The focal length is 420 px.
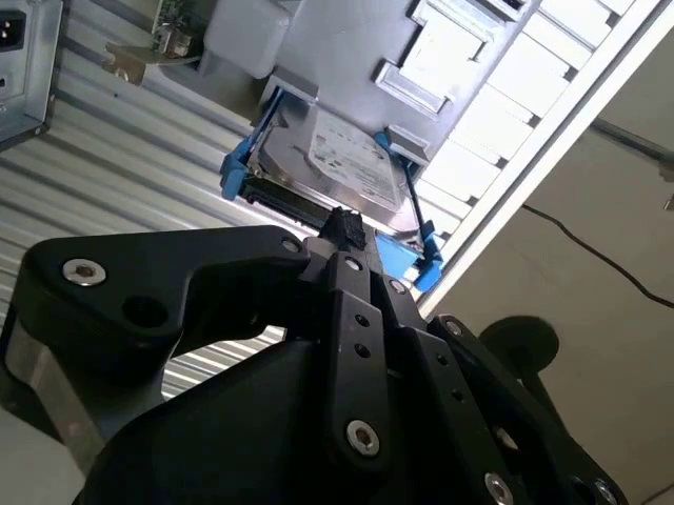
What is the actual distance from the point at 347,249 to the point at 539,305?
5.081ft

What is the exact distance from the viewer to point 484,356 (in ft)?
0.35

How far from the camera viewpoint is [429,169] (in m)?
0.35

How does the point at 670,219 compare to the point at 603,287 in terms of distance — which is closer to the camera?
the point at 670,219

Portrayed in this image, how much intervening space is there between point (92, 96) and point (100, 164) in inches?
2.19

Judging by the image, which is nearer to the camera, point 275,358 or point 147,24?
point 275,358

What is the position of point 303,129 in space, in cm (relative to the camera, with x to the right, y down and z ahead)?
(-1.9, -7.4, 25.2)

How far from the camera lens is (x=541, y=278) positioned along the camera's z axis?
1.42 m

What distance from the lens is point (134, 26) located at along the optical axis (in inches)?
11.54

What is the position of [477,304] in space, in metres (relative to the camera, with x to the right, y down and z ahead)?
(0.504, 0.189, 1.479)

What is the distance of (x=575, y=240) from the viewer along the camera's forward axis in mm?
1312

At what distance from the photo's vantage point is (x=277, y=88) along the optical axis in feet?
0.91

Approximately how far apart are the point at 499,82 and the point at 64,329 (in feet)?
1.08

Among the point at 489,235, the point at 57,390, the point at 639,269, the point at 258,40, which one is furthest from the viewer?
the point at 639,269

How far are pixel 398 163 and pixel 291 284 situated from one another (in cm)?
21.3

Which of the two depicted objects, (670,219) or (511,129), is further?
(670,219)

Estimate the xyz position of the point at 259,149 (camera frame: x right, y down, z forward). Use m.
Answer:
(-0.037, -0.050, 0.204)

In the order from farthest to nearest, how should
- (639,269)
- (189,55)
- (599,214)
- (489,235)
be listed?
(639,269)
(599,214)
(489,235)
(189,55)

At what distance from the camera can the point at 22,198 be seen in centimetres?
36.1

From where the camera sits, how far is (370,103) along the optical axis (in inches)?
12.34

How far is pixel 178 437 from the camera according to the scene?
0.06 metres

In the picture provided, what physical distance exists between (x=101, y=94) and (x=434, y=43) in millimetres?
250

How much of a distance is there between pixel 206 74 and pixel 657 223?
150.2 cm
